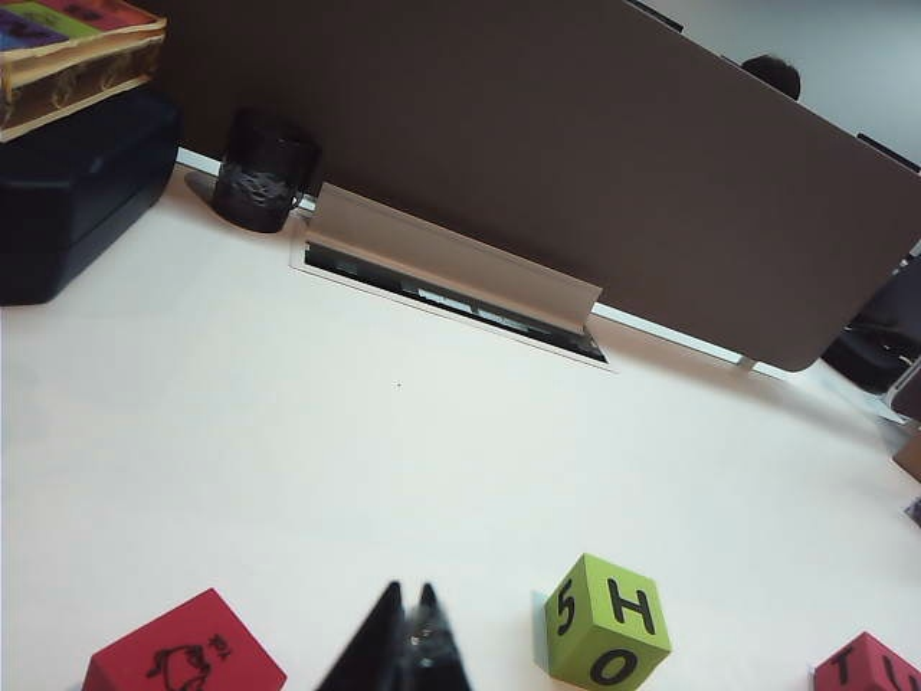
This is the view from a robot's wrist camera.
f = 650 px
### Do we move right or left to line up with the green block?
From what I can see, right.

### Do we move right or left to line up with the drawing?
From what I can see, left.

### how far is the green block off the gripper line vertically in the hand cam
About 225 millimetres down.

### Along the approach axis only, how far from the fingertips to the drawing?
91 millimetres in the pointing direction.

